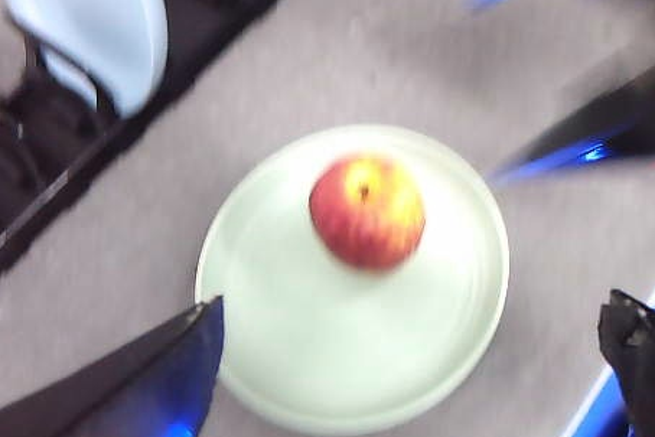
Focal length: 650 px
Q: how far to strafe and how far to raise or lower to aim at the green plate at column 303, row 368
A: 3 inches left / 7 inches down.
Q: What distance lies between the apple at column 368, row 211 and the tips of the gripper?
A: About 10 inches.
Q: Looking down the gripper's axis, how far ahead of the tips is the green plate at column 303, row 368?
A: About 9 inches.
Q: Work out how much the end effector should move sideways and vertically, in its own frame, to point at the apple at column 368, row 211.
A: 1 inch left / 3 inches down.
